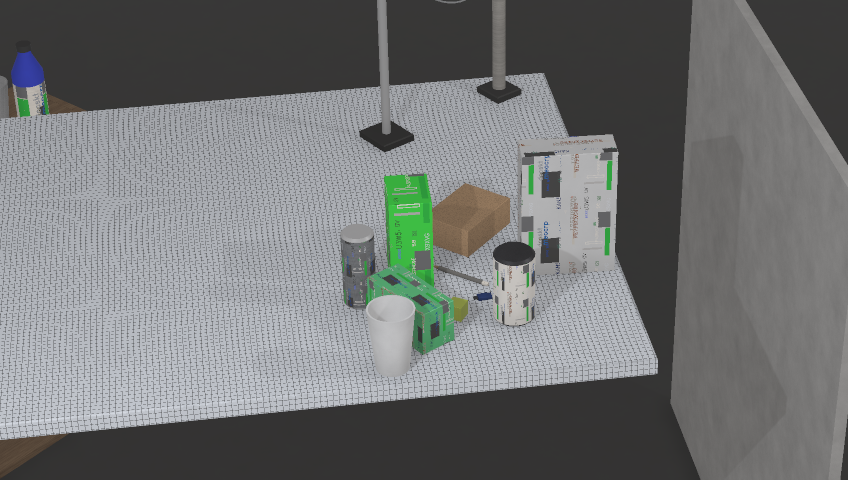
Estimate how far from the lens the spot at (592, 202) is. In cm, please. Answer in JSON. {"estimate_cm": 320}
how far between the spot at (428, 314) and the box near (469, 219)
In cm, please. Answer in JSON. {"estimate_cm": 31}
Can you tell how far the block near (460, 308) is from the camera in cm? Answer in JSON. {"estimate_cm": 315}
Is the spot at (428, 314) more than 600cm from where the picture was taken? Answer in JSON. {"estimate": false}
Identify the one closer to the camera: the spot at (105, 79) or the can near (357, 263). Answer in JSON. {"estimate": "can near (357, 263)"}
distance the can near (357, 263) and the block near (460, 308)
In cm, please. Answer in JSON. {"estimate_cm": 18}
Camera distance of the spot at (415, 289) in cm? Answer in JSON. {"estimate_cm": 311}
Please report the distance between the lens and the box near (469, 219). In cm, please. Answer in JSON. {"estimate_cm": 332}
